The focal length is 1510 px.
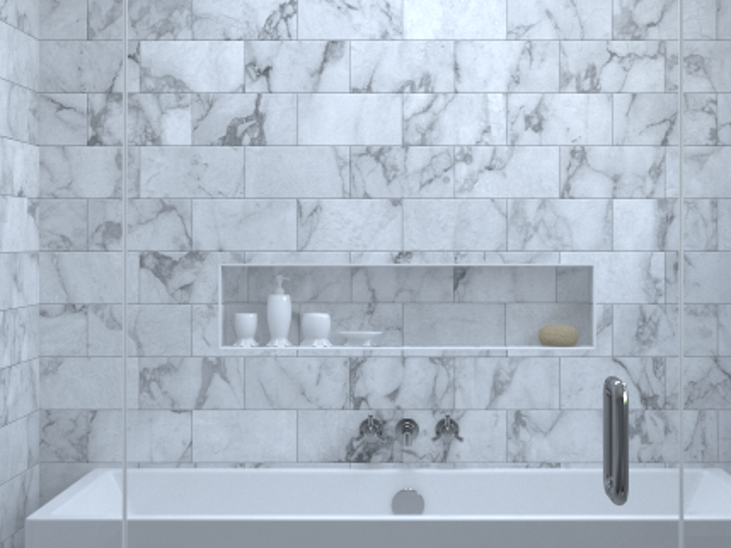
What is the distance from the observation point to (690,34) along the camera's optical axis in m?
6.95

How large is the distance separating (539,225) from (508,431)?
0.94 meters

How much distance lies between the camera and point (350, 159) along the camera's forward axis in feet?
21.9

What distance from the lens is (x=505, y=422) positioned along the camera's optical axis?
6194 mm

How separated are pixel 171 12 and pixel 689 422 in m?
3.01

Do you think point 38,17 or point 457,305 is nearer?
point 457,305

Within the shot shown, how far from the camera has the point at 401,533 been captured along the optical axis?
5285mm

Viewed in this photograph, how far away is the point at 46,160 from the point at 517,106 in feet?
6.98

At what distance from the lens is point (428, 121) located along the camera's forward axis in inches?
265

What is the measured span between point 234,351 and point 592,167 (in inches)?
69.7

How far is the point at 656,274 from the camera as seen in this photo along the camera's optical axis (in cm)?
648

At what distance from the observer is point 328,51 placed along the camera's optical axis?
690 centimetres

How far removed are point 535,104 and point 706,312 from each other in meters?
1.20

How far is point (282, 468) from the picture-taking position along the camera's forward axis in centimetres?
615

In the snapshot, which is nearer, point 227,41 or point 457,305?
point 457,305

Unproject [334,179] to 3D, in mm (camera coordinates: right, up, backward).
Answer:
(-134, 416, -6634)

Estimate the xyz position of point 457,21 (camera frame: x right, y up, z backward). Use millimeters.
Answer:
(426, 1170, -6944)

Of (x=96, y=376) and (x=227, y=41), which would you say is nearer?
(x=96, y=376)

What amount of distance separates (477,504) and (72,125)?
2.53 metres

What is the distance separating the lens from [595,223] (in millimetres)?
6557

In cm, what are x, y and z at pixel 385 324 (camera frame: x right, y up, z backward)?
(9, -21, -645)
